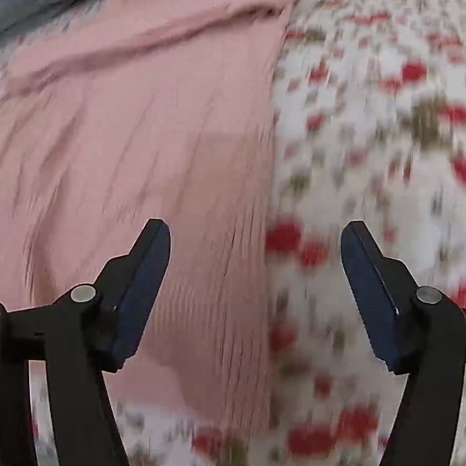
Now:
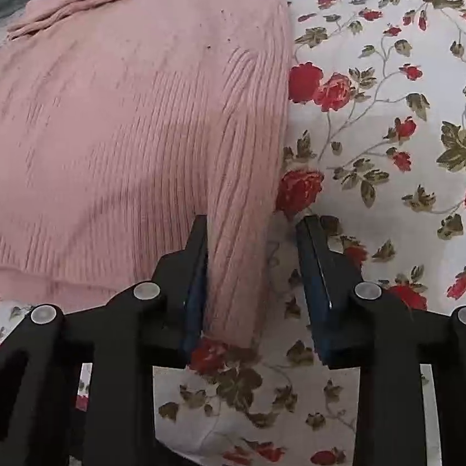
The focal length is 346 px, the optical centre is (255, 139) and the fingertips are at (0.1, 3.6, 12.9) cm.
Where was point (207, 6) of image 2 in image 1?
[199, 81]
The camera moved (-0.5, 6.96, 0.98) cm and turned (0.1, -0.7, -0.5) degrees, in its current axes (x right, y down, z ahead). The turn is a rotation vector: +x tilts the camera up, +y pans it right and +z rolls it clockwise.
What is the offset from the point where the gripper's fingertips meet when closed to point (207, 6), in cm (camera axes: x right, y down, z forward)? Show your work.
Match in image 1: (199, 81)
Lens distortion: too large to triangulate
Depth by eye ≈ 21.9 cm
Right of the camera ≈ -3.2 cm
Down from the camera ≈ -8.9 cm
Offset = (right, down, depth) - fingertips = (-3.2, -8.9, 21.9) - (0.1, 3.6, 12.9) = (-3.3, -12.5, 9.0) cm
Between the fingers? no
